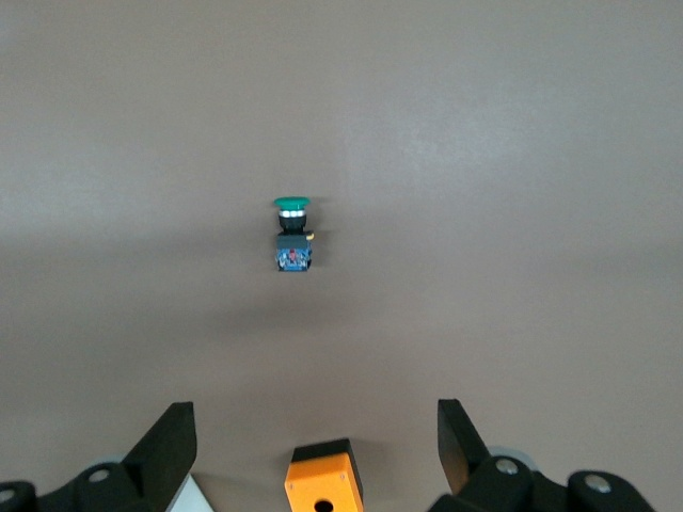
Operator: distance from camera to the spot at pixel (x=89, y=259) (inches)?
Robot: Approx. 18.9 inches
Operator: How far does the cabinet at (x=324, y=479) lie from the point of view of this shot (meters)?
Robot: Approx. 0.445 meters
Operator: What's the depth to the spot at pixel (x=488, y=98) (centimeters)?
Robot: Approx. 42.3 centimeters
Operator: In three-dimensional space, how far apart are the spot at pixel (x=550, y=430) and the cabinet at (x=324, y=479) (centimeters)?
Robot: Approx. 26.9 centimeters
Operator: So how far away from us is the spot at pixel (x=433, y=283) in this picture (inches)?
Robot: Approx. 18.1 inches
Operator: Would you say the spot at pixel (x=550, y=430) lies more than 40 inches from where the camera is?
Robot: No
